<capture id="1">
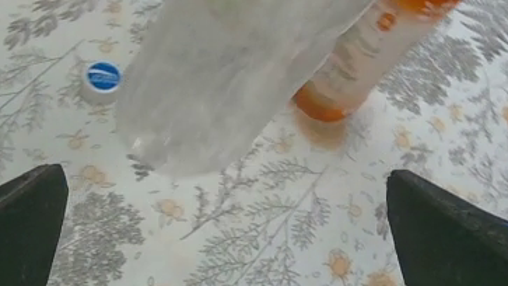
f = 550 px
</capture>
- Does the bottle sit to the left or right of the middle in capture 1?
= right
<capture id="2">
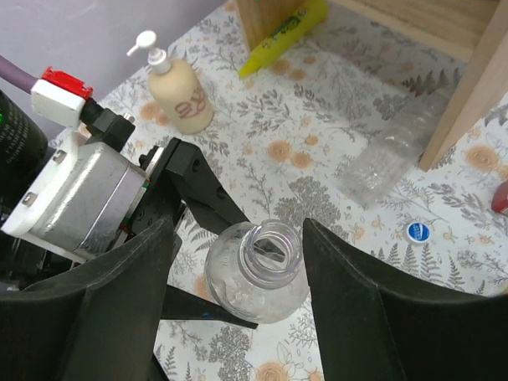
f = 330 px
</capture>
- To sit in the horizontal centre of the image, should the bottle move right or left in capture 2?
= right
